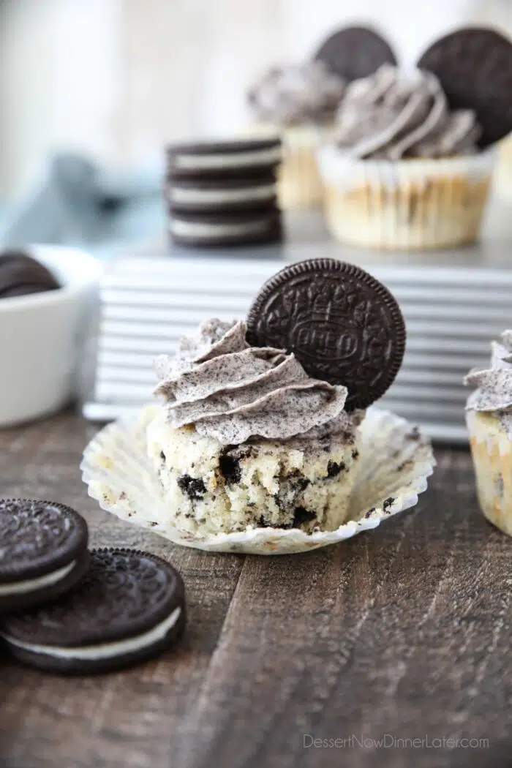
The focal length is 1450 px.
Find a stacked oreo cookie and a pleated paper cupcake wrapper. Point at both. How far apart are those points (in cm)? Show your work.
Stacked oreo cookie: at (224, 192), depth ~ 53.5 cm
Pleated paper cupcake wrapper: at (369, 497), depth ~ 44.7 cm
Difference across the image ~ 11.5 cm
Depth difference = 53.5 - 44.7 = 8.8 cm
Distance = sqrt(difference across the image**2 + depth difference**2) = sqrt(11.5**2 + 8.8**2) = 14.5 cm
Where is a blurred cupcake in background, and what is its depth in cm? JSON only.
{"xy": [404, 166], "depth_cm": 54.0}
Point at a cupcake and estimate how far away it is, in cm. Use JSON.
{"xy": [276, 404], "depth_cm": 41.8}
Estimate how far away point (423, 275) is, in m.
0.499
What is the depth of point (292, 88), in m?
0.685
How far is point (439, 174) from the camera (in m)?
0.539
